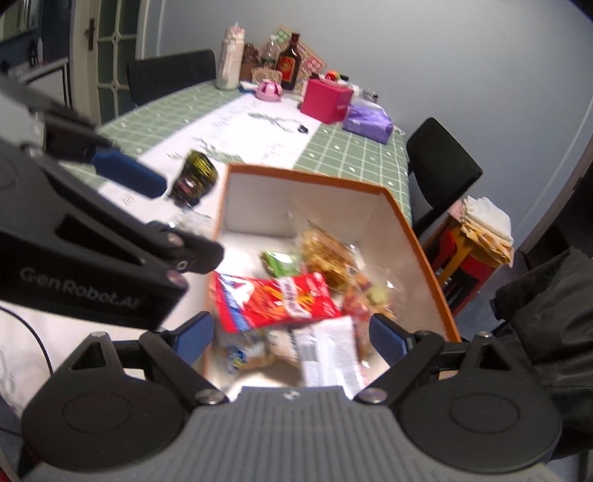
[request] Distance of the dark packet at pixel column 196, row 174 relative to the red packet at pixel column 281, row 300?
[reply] 268 mm
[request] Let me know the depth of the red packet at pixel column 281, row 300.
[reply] 262 mm
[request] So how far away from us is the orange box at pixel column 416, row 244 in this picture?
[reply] 280 mm
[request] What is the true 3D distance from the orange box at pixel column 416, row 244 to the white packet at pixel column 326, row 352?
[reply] 149 mm
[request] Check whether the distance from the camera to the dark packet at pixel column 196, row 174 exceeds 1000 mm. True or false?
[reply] False
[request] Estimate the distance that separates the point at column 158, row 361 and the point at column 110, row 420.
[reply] 28 mm
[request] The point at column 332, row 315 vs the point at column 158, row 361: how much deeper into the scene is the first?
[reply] 213 mm
